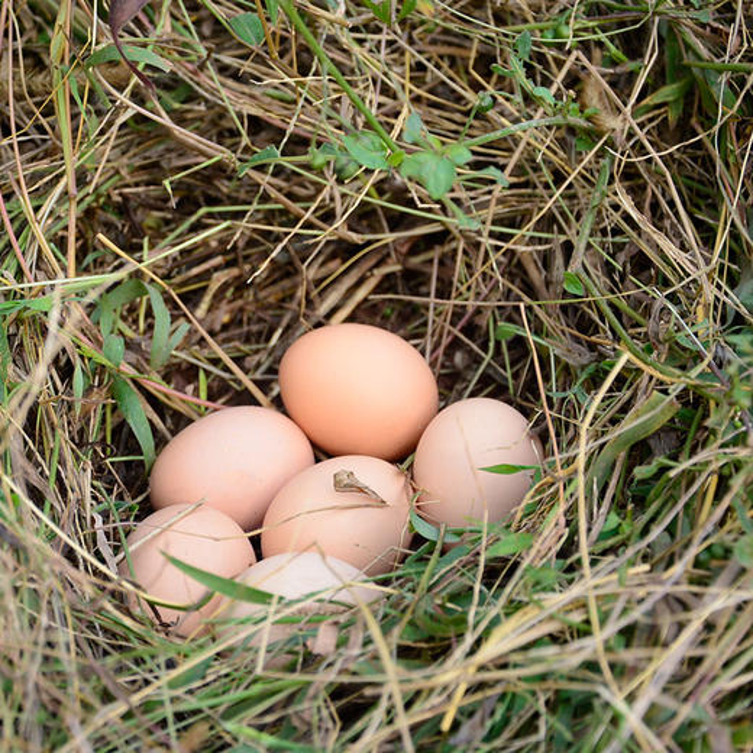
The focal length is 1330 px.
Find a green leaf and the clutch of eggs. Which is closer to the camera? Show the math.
Green leaf: at (222, 584), depth: about 38.3 cm
Clutch of eggs: at (323, 495), depth: about 44.9 cm
Comparison: 38.3 < 44.9
Closer to the camera: green leaf
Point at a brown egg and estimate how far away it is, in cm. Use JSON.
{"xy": [230, 462], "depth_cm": 47.0}
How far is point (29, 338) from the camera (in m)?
0.47
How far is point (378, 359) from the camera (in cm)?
48.2
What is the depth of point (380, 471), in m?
0.46
